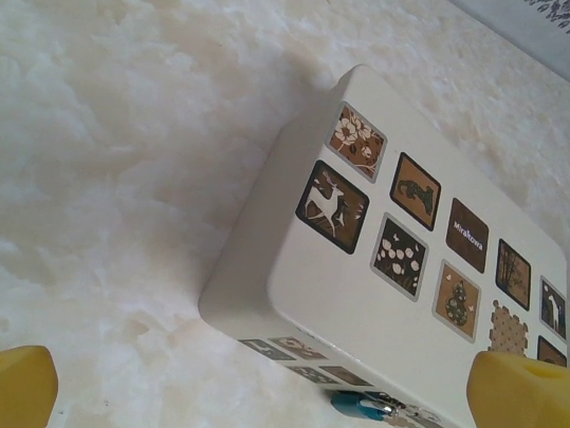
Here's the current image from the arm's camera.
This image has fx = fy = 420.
Depth comparison of the spot at pixel x=486, y=49 and the small teal-blue padlock located at x=360, y=406: the farther is the spot at pixel x=486, y=49.
Depth comparison of the spot at pixel x=161, y=108 and the spot at pixel x=81, y=267: the farther is the spot at pixel x=161, y=108.
Going straight from the small teal-blue padlock located at x=360, y=406 to the spot at pixel x=259, y=225 covers 5.0 in.
